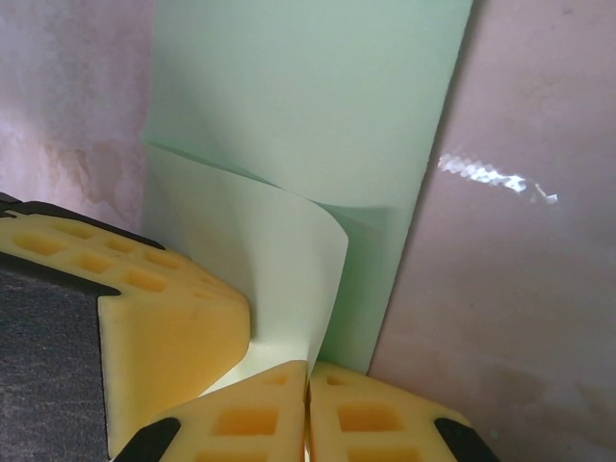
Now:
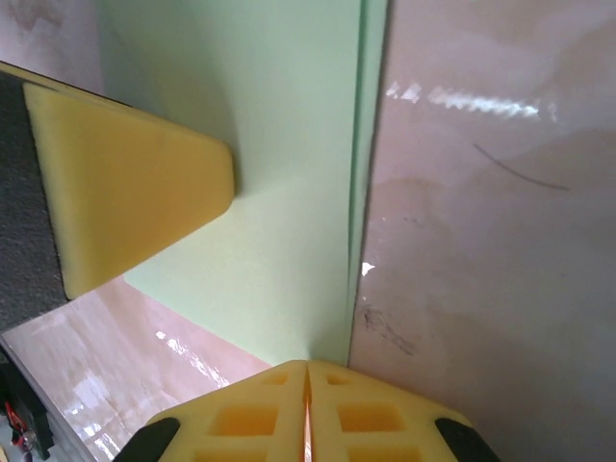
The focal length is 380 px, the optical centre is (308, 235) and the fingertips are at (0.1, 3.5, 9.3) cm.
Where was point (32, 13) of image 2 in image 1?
[98, 194]
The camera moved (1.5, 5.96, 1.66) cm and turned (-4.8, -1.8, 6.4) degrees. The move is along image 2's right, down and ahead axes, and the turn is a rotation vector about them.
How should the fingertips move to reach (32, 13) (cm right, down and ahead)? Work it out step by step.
In image 1: (98, 194)
Lens distortion: small
Corrected for the turn = (98, 194) rotated by (4.8, 1.8, -6.4) degrees = (106, 185)
Parallax in y = 185 - 13 = 172 px
Pixels from centre = 185 - 235 = -50 px
Depth = (focal length * move down - pixels from centre * move ahead) / parallax = (380 * 5.96 - (-50) * 1.66) / 172 = (2264.8 - (-83)) / 172 = 2347.8 / 172 = 13.7 cm
Right of the camera = (x - centre x) * depth / focal length = (32 - 308) * 13.7 / 380 = -10.0 cm
Down from the camera = (y - centre y) * depth / focal length = (13 - 235) * 13.7 / 380 = -8.0 cm
Offset = (right, down, depth) - fingertips = (-10.0, -8.0, 13.7) - (0.1, 3.5, 9.3) = (-10.1, -11.5, 4.4) cm
Between the fingers? no
